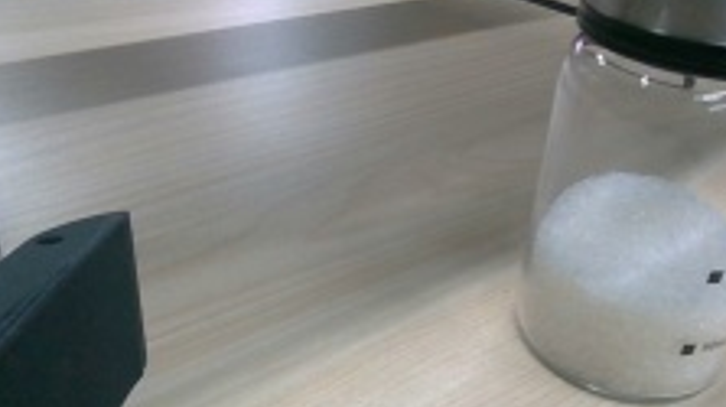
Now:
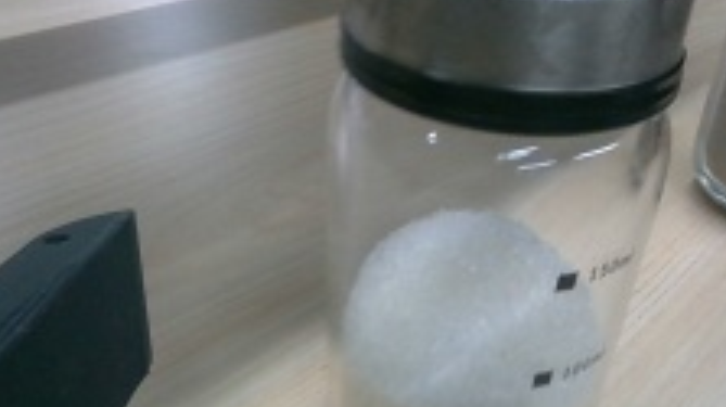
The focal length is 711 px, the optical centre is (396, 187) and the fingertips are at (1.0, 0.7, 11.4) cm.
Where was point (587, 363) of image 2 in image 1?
out of view
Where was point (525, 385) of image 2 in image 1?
[691, 280]
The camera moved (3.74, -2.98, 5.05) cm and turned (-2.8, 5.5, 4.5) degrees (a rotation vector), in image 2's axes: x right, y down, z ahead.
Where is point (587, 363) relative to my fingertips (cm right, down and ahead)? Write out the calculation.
Match in image 1: out of view, so can't triangulate
Depth by eye ≈ 14.6 cm
Right of the camera = (x − centre x) × depth / focal length = (587 − 396) × 14.6 / 711 = 3.9 cm
Down from the camera = (y − centre y) × depth / focal length = (363 − 187) × 14.6 / 711 = 3.6 cm
From the fingertips = (right, down, depth) − fingertips = (3.9, 3.6, 14.6) − (1.0, 0.7, 11.4) = (2.9, 2.9, 3.2) cm
Would the fingertips close on that exact spot? no
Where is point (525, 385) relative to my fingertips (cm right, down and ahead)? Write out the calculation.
Match in image 1: (691, 280)
Lens distortion: small
With the camera's turn undone = (691, 280) rotated by (2.8, -5.5, -4.5) degrees = (618, 222)
Shift in y = 222 − 385 = -163 px
Pixels from centre = 222 − 187 = 35 px
Depth = (focal length × move down − pixels from centre × move ahead) / shift = (711 × (-2.98) − 35 × 5.05) / (-163) = (-2118.78 − 176.75) / (-163) = -2295.53 / (-163) = 14.1 cm
Right of the camera = (x − centre x) × depth / focal length = (525 − 396) × 14.1 / 711 = 2.6 cm
Down from the camera = (y − centre y) × depth / focal length = (385 − 187) × 14.1 / 711 = 3.9 cm
From the fingertips = (right, down, depth) − fingertips = (2.6, 3.9, 14.1) − (1.0, 0.7, 11.4) = (1.6, 3.2, 2.7) cm
Would the fingertips close on that exact spot? no
